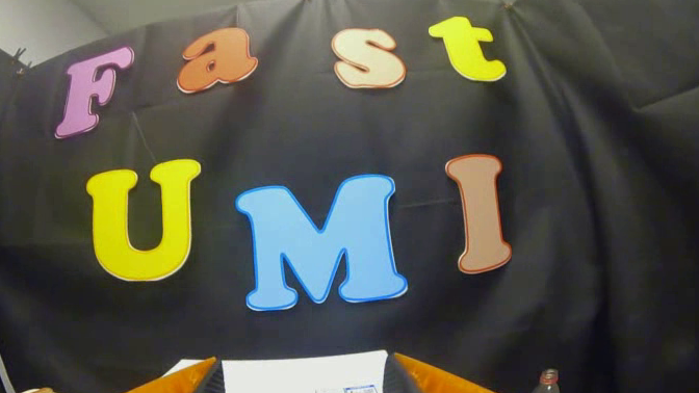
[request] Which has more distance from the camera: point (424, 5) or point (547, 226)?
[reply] point (424, 5)
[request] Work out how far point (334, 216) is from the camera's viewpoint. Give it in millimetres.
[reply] approximately 704 millimetres
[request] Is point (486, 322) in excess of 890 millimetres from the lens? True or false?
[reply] false
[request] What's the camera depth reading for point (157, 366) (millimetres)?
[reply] approximately 597 millimetres
